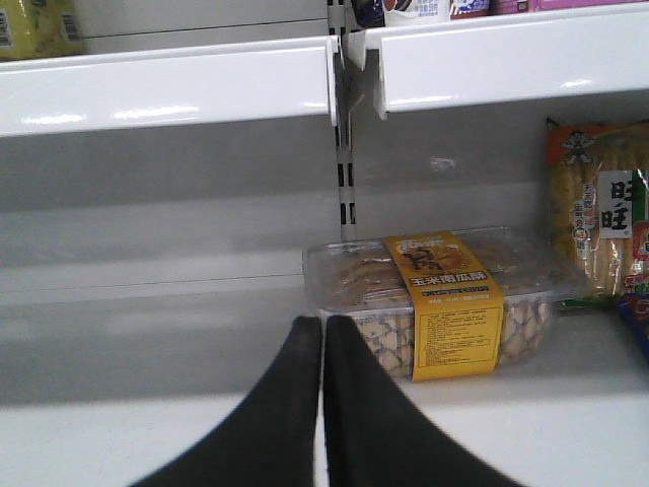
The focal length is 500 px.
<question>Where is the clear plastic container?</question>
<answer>On the lower white shelf</answer>
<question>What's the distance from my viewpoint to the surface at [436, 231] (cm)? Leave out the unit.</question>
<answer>57.4</answer>
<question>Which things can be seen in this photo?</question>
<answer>White shelves, a clear plastic food container, several colourful packages and a dark gripper are in view.</answer>
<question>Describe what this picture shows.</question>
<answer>A dark gripper points towards a mostly empty white shelf holding a clear container of food and some packaged goods, with more packages on the shelf above.</answer>
